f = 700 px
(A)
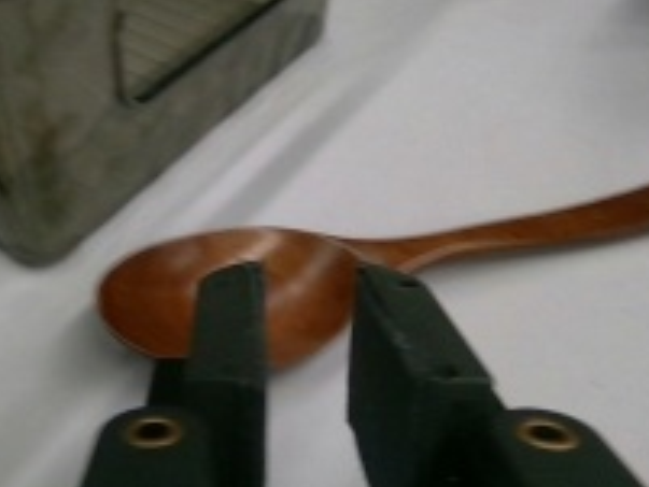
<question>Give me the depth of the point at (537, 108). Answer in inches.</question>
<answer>approximately 10.0 inches</answer>
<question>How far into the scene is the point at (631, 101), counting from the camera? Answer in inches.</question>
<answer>approximately 10.4 inches</answer>
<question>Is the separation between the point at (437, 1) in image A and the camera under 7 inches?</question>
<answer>no</answer>
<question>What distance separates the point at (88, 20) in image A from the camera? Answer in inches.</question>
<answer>approximately 5.7 inches</answer>
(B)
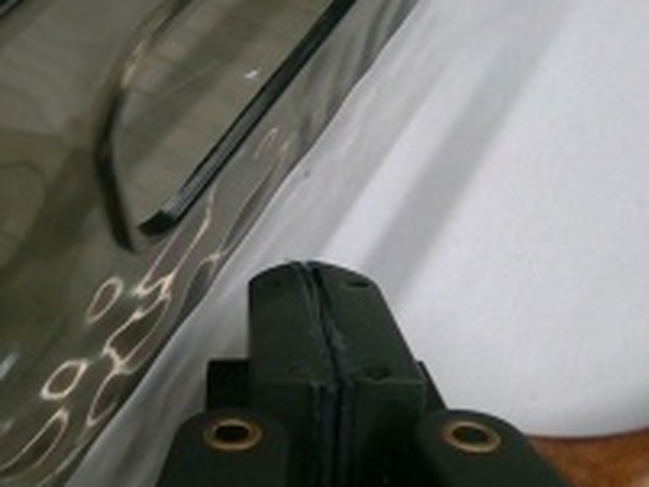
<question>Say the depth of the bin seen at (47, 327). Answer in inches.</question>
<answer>approximately 3.0 inches</answer>
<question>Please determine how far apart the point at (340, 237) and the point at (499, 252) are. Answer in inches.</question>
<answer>approximately 1.2 inches</answer>
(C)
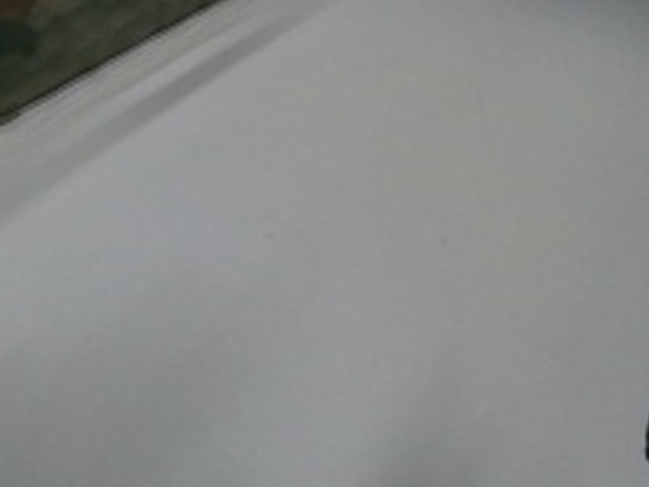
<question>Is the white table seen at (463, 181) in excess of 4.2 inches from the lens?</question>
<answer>yes</answer>
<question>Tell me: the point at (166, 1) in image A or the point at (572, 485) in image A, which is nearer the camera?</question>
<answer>the point at (572, 485) in image A</answer>
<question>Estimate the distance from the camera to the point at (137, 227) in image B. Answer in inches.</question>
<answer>approximately 3.4 inches</answer>
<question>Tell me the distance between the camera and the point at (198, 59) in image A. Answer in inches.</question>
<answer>approximately 7.6 inches</answer>
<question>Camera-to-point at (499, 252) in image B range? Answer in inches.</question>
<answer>approximately 5.3 inches</answer>
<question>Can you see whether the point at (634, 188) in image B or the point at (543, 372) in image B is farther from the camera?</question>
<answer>the point at (634, 188) in image B</answer>
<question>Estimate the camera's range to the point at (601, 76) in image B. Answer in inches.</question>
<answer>approximately 6.3 inches</answer>
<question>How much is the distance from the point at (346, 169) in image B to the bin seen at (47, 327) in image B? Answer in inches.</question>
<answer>approximately 3.1 inches</answer>
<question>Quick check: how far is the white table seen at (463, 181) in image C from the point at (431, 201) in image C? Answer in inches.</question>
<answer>approximately 0.7 inches</answer>
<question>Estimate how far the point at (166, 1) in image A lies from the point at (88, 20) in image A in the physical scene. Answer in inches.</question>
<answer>approximately 4.9 inches</answer>
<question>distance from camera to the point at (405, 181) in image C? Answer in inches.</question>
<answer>approximately 9.0 inches</answer>
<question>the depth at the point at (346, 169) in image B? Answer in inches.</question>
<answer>approximately 5.6 inches</answer>
